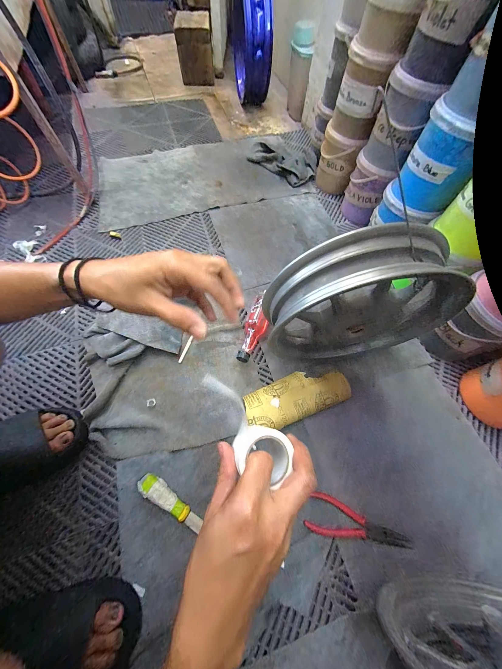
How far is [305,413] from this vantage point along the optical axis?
0.477 metres

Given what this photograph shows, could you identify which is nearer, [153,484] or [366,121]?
[153,484]

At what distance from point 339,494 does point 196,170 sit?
108.3cm

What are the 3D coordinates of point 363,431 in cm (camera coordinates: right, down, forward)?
(24.5, 21.2, 49.9)

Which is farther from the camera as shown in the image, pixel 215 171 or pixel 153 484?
pixel 215 171

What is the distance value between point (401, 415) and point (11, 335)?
3.139 feet

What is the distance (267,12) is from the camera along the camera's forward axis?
0.850 metres

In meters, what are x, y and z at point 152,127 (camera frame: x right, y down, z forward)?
(-0.410, -0.862, 0.955)

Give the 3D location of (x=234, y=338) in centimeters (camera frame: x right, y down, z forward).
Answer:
(-4.3, 1.0, 57.9)

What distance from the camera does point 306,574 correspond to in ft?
1.297

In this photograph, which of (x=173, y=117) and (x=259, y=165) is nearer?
(x=259, y=165)

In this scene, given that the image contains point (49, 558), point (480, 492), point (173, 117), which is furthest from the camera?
point (173, 117)

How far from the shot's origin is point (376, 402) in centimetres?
52.3

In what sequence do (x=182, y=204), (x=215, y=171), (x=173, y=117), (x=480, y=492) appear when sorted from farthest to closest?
(x=173, y=117), (x=215, y=171), (x=182, y=204), (x=480, y=492)

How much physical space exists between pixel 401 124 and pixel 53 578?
1165 millimetres

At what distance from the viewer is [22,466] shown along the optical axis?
0.428 metres

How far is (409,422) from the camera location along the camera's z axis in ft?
1.667

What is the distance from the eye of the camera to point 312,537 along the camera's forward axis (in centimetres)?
41.3

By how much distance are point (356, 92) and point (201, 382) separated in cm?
86.3

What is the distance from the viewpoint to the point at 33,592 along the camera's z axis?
377mm

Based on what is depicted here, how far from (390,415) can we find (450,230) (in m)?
0.421

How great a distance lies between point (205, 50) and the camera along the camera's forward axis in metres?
1.127

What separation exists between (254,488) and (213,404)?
1.102 feet
